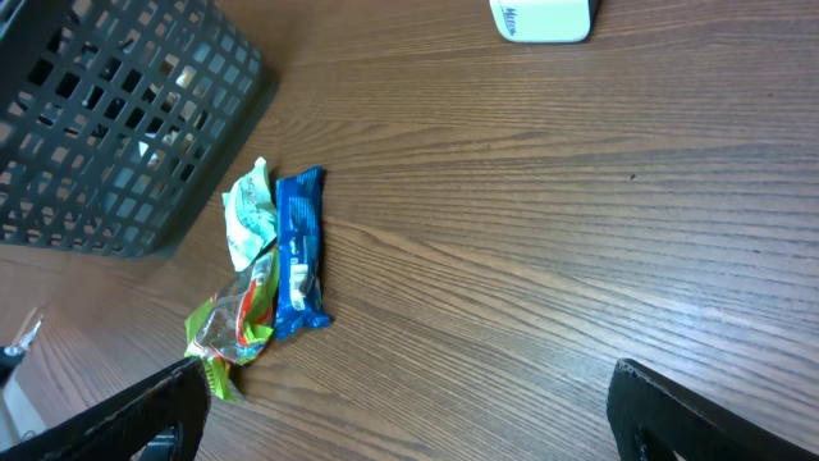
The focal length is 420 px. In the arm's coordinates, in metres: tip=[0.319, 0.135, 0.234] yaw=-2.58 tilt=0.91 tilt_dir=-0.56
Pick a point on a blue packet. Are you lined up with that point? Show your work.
Blue packet: pixel (300, 313)
Going straight down, the gripper lands at: (572, 384)
Gap right in the picture ≈ -0.242 m
Gap up in the picture ≈ 0.065 m
Picture right, in the arm's axes = (cos(yaw), sin(yaw)) = (cos(-2.58), sin(-2.58)) = (-0.846, -0.533)
Picture up, in the arm's axes = (-sin(yaw), cos(yaw)) = (0.533, -0.846)
Move = gap right × picture right + gap up × picture up = -0.242 × (-0.846, -0.533) + 0.065 × (0.533, -0.846) = (0.239, 0.074) m
Target = tip + move = (0.319, 0.135) + (0.239, 0.074) = (0.558, 0.209) m
Length of the move = √(0.239² + 0.074²) = 0.250 m
Lined up (within 0.02 m)? 0.250 ≥ 0.02, so no
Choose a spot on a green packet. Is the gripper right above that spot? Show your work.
Green packet: pixel (228, 325)
Going straight down, the gripper lands at: (572, 384)
Gap right in the picture ≈ -0.312 m
Gap up in the picture ≈ 0.054 m
Picture right, in the arm's axes = (cos(yaw), sin(yaw)) = (cos(-2.58), sin(-2.58)) = (-0.846, -0.533)
Picture up, in the arm's axes = (-sin(yaw), cos(yaw)) = (0.533, -0.846)
Move = gap right × picture right + gap up × picture up = -0.312 × (-0.846, -0.533) + 0.054 × (0.533, -0.846) = (0.293, 0.121) m
Target = tip + move = (0.319, 0.135) + (0.293, 0.121) = (0.612, 0.256) m
Length of the move = √(0.293² + 0.121²) = 0.317 m
Lined up (within 0.02 m)? 0.317 ≥ 0.02, so no
